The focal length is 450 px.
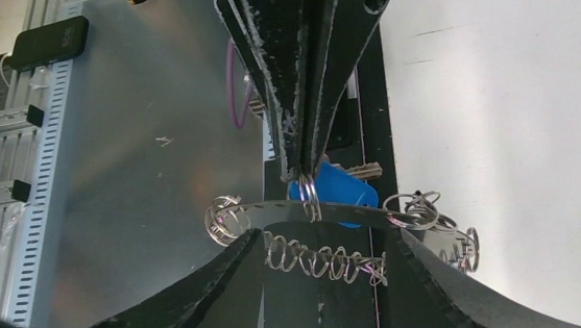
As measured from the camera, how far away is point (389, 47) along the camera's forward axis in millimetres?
585

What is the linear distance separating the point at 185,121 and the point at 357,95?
24.6 cm

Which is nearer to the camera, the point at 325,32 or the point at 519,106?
the point at 325,32

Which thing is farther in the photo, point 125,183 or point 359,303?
point 125,183

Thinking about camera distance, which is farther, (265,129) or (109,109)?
(109,109)

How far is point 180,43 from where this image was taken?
2.310 feet

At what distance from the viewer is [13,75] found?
2.660ft

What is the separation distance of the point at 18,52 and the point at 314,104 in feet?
2.739

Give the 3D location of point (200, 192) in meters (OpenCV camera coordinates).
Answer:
(-0.116, 0.037, 0.601)

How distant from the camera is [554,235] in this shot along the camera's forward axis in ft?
1.442

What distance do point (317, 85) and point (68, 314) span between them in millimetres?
595

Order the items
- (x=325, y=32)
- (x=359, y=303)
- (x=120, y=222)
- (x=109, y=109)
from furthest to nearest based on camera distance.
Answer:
(x=109, y=109) > (x=120, y=222) > (x=359, y=303) > (x=325, y=32)

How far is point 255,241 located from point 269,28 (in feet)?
0.196

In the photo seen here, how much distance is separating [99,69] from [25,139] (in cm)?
16.0

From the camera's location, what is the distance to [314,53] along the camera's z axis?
0.456 ft

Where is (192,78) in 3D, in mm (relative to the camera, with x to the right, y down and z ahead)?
(-141, -124, 673)

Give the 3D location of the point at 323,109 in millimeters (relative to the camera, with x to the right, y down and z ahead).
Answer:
(12, -18, 153)

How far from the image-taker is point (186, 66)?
26.98 inches

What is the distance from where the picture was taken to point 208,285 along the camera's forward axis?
0.310ft

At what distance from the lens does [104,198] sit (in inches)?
25.71

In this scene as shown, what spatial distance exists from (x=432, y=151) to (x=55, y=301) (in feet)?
1.743

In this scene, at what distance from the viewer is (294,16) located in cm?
12.5

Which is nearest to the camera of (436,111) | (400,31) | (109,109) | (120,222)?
(436,111)
